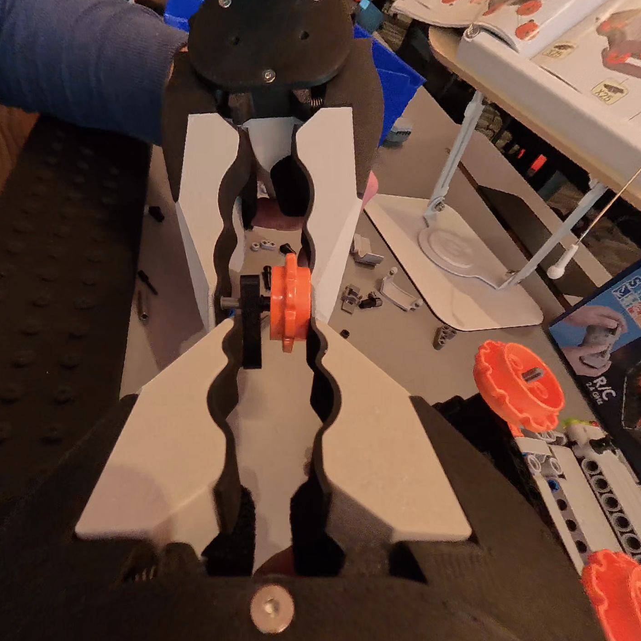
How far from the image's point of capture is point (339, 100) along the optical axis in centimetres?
17.0

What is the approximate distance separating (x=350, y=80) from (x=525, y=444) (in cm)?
17.7

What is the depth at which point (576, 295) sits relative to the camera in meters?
0.542

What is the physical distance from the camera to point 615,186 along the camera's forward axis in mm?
315

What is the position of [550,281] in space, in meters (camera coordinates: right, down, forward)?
(0.301, -0.045, 0.543)

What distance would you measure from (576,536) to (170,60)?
1.142 feet

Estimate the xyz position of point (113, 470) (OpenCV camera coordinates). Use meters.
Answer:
(-0.041, 0.030, 0.065)

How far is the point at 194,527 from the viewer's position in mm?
62

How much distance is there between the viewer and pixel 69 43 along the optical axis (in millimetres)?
261

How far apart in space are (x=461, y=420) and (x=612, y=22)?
0.358m

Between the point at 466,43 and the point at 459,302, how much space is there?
23.1 centimetres

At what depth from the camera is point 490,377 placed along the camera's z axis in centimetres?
14.6

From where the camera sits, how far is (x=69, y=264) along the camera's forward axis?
0.230 meters

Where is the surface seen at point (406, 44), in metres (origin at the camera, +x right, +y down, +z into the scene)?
(0.524, -1.773, 2.695)

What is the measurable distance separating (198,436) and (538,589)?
6.5cm

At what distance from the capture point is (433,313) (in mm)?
387

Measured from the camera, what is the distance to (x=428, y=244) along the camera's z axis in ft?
1.520

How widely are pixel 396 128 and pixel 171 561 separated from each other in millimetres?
680
